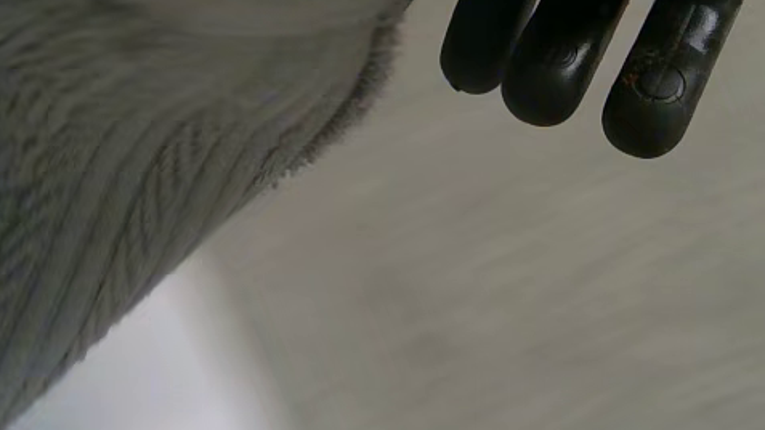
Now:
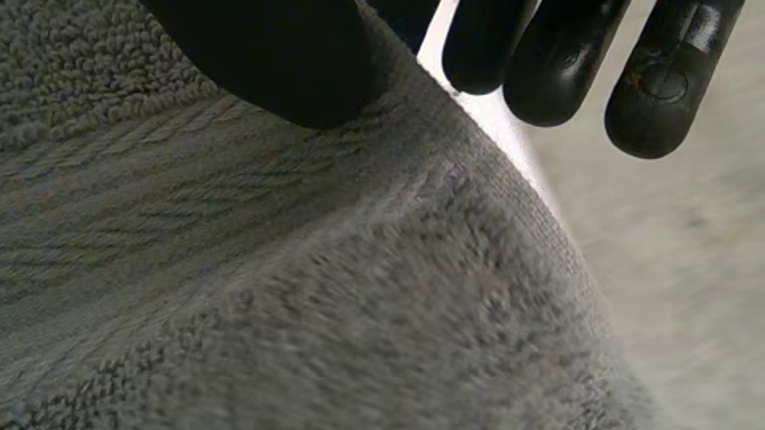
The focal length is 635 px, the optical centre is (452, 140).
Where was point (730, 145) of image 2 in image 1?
[424, 310]
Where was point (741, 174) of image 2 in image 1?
[435, 337]
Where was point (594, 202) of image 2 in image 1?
[306, 373]
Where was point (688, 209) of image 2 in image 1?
[392, 373]
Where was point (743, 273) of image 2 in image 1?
out of view
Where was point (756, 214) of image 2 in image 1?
[451, 374]
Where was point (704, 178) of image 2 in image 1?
[404, 343]
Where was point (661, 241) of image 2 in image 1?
[370, 407]
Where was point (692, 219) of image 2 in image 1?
[396, 382]
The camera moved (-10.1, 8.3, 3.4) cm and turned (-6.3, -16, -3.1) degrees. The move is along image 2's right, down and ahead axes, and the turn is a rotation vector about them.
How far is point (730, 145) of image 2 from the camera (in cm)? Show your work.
In image 1: (424, 310)
Lens distortion: small
Corrected for the turn = (424, 310) rotated by (6.3, 16, 3.1) degrees = (595, 243)
Disparity in x = 595 - 730 = -135 px
Pixels from centre = 595 - 452 = 143 px
Depth = (focal length · move right - pixels from centre · move ahead) / disparity = (635 · (-10.1) - 143 · 3.4) / (-135) = (-6413.5 - 486.2) / (-135) = -6899.7 / (-135) = 51.1 cm
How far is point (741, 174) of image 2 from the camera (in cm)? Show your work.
In image 1: (435, 337)
Lens distortion: small
Corrected for the turn = (435, 337) rotated by (6.3, 16, 3.1) degrees = (605, 271)
Disparity in x = 605 - 741 = -136 px
Pixels from centre = 605 - 452 = 153 px
Depth = (focal length · move right - pixels from centre · move ahead) / disparity = (635 · (-10.1) - 153 · 3.4) / (-136) = (-6413.5 - 520.2) / (-136) = -6933.7 / (-136) = 51.0 cm
